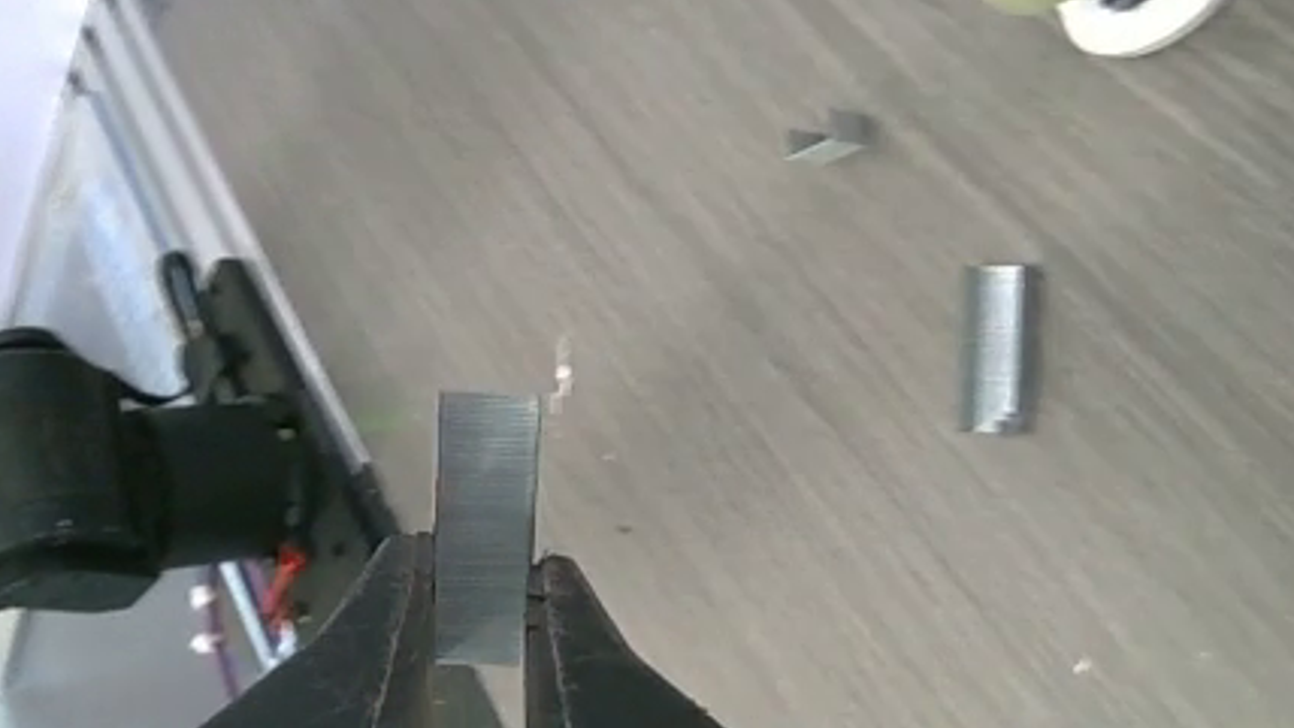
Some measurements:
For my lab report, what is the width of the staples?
1.2 centimetres
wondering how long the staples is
3.4 centimetres
